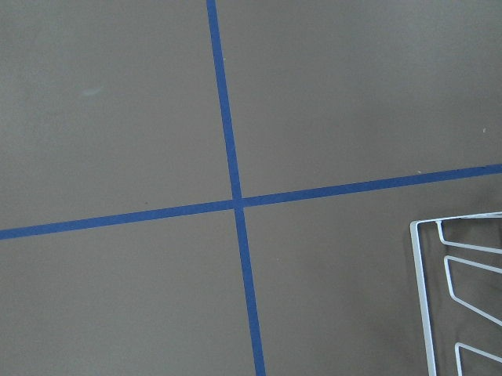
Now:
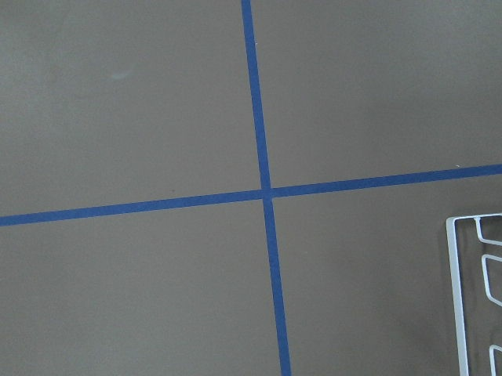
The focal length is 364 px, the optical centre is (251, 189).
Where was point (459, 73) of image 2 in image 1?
[417, 83]
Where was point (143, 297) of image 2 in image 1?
[118, 309]
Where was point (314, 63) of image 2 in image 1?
[280, 76]
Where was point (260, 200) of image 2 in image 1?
[232, 210]
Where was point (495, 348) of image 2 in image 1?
[460, 346]
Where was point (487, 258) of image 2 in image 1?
[449, 259]
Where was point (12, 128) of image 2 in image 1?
out of view
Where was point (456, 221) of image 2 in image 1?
[419, 224]
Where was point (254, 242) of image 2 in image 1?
[227, 251]
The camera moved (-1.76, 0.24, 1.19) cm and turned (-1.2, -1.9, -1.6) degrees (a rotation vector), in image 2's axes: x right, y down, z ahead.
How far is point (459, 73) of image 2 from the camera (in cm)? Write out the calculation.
Same point in image 1: (417, 83)
Lens distortion: small
Without the rotation = (417, 83) rotated by (1.2, 1.9, 1.6) degrees = (436, 78)
Shift in x = 436 − 459 = -23 px
Pixels from centre = 436 − 251 = 185 px
Depth = (focal length × move right − pixels from centre × move ahead) ÷ shift = (364 × (-1.76) − 185 × 1.19) ÷ (-23) = (-640.64 − 220.15) ÷ (-23) = -860.79 ÷ (-23) = 37.4 cm
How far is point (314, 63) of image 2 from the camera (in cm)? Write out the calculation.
Same point in image 1: (280, 76)
Lens distortion: small
Without the rotation = (280, 76) rotated by (1.2, 1.9, 1.6) degrees = (296, 68)
Shift in x = 296 − 314 = -18 px
Pixels from centre = 296 − 251 = 45 px
Depth = (focal length × move right − pixels from centre × move ahead) ÷ shift = (364 × (-1.76) − 45 × 1.19) ÷ (-18) = (-640.64 − 53.55) ÷ (-18) = -694.19 ÷ (-18) = 38.6 cm
